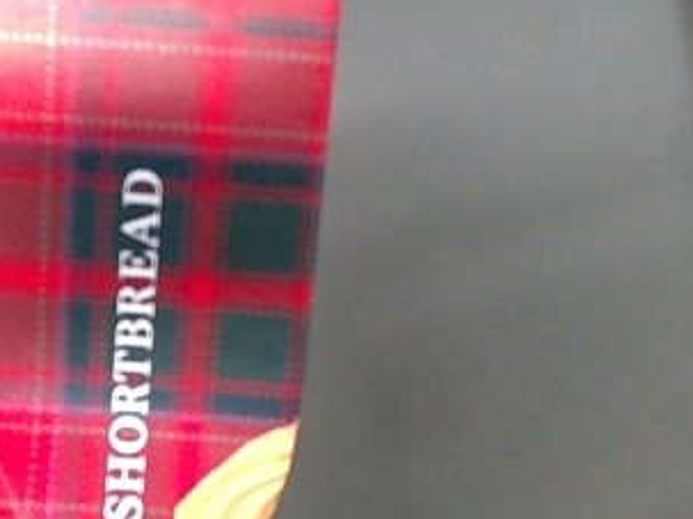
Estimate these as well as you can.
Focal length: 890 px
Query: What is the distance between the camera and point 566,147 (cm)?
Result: Looks like 44.1 centimetres.
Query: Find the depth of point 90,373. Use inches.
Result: Around 3.6 inches.
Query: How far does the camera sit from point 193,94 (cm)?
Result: About 9.0 centimetres from the camera.
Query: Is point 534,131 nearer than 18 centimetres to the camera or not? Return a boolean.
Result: false
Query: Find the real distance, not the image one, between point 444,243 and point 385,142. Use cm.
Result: About 5.6 centimetres, straight-line.
